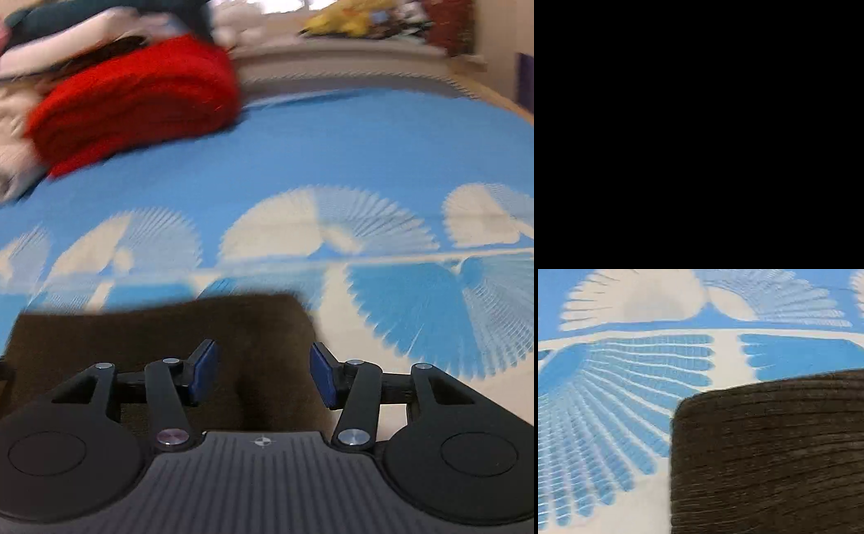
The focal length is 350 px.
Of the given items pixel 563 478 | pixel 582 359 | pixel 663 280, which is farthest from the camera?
pixel 663 280

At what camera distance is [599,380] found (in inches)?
10.40

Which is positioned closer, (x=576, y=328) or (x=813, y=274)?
(x=576, y=328)

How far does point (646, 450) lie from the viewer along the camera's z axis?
23.1 cm

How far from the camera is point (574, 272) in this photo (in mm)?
350

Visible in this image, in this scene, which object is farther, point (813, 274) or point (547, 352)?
point (813, 274)

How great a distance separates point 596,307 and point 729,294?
132 millimetres

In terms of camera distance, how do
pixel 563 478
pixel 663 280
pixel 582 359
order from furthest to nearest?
pixel 663 280 > pixel 582 359 > pixel 563 478

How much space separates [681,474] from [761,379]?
14.2 centimetres

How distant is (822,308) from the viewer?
13.91 inches

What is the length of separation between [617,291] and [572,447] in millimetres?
175

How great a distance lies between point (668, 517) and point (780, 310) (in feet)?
0.769

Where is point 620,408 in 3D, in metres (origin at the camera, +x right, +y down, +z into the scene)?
(-0.058, 0.004, 0.250)

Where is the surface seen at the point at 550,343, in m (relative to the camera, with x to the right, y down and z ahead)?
(-0.130, -0.054, 0.283)

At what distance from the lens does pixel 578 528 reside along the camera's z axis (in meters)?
0.193

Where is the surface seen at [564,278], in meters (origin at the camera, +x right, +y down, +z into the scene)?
(-0.147, -0.136, 0.343)

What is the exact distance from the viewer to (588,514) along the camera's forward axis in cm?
19.9

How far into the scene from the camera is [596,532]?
0.192 metres

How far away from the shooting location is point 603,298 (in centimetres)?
32.5

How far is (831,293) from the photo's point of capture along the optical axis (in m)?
0.375

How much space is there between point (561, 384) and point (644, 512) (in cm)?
12.3

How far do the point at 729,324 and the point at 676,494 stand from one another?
0.648 feet

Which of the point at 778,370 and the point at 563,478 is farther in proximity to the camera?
the point at 778,370
